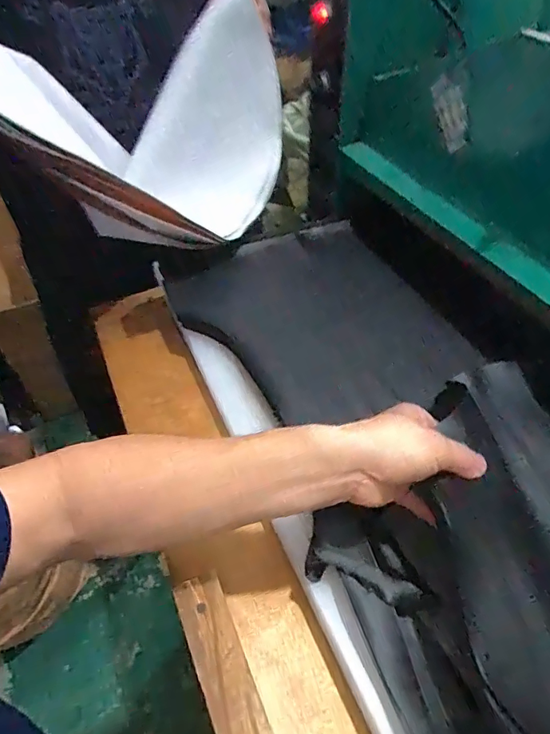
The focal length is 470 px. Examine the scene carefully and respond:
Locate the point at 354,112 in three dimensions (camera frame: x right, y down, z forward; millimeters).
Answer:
(113, -364, 679)

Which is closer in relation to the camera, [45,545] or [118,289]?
[45,545]

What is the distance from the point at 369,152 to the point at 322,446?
22.81 inches

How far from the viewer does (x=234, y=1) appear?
536mm

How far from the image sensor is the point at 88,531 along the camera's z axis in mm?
318

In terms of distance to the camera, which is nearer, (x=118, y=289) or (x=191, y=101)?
(x=191, y=101)

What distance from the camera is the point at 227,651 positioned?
1.208ft

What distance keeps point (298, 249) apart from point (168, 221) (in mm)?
228

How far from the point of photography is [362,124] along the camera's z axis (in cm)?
69.4

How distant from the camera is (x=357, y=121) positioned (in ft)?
2.261

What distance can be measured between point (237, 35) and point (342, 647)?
2.082ft

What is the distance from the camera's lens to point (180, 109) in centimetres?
61.0

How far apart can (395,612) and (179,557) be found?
0.710ft

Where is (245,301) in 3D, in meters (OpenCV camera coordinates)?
(-0.050, -0.109, 0.788)

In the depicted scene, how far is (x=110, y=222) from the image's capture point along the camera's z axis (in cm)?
53.4

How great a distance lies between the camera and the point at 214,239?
592 millimetres

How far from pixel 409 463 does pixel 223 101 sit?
0.537 metres

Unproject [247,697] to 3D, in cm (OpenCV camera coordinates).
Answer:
(-2.1, 24.6, 35.0)

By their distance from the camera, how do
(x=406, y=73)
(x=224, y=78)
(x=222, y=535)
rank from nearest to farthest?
(x=222, y=535), (x=224, y=78), (x=406, y=73)

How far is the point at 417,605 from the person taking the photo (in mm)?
360

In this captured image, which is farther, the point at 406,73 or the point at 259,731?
the point at 406,73

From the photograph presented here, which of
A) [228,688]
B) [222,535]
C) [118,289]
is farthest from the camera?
[118,289]

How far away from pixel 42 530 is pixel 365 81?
2.170 ft
